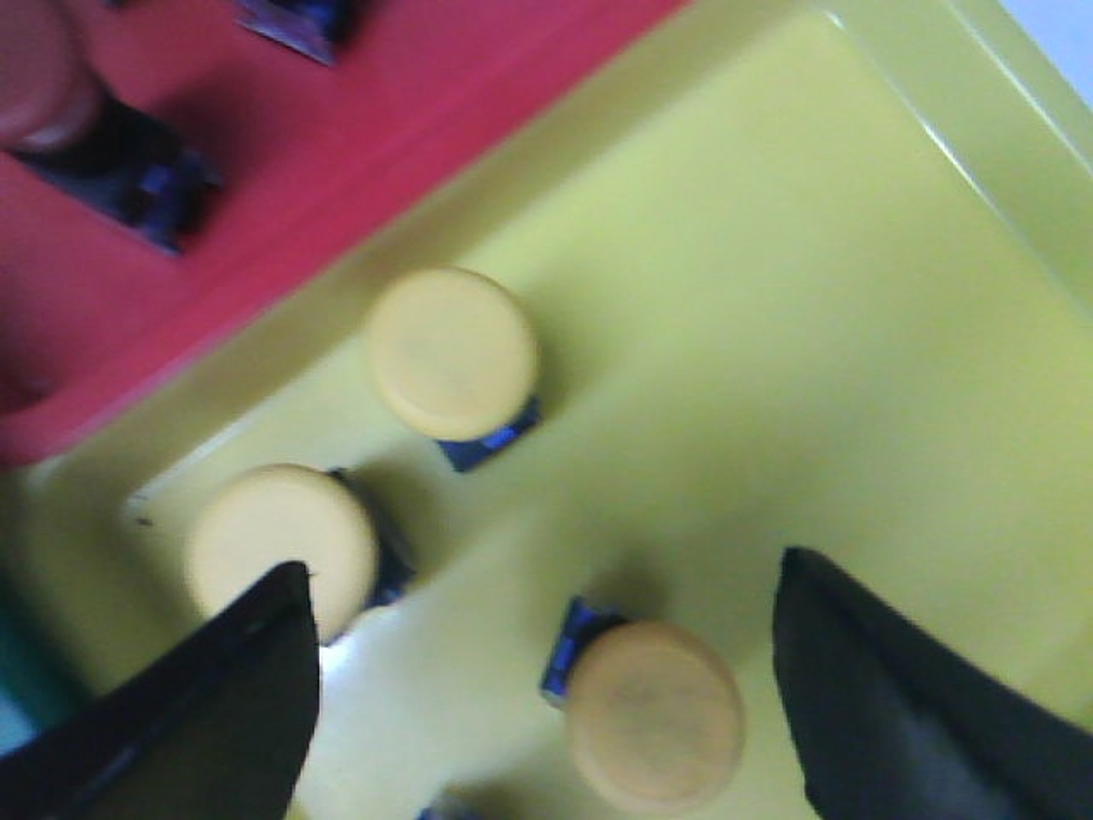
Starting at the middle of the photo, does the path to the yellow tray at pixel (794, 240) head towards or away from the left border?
Away from

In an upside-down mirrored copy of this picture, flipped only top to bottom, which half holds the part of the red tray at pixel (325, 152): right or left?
Left

